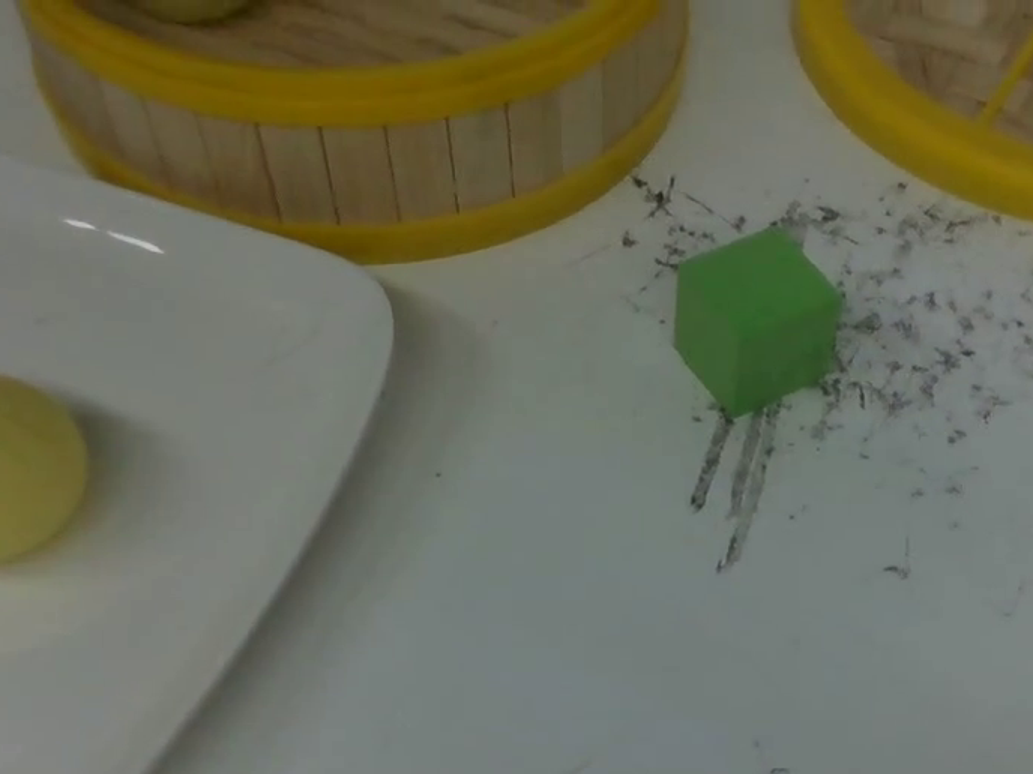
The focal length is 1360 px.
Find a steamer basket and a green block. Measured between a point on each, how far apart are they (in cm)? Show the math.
Steamer basket: pixel (392, 129), depth ≈ 39.1 cm
Green block: pixel (758, 305), depth ≈ 38.0 cm
Offset in the image plane ≈ 11.7 cm
Depth offset = 39.1 - 38.0 = 1.1 cm
Straight-line distance = √(offset in the image plane² + depth offset²) = √(11.7² + 1.1²) = 11.8 cm
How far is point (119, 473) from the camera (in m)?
0.366
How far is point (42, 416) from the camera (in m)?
0.338
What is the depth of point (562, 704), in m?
0.346
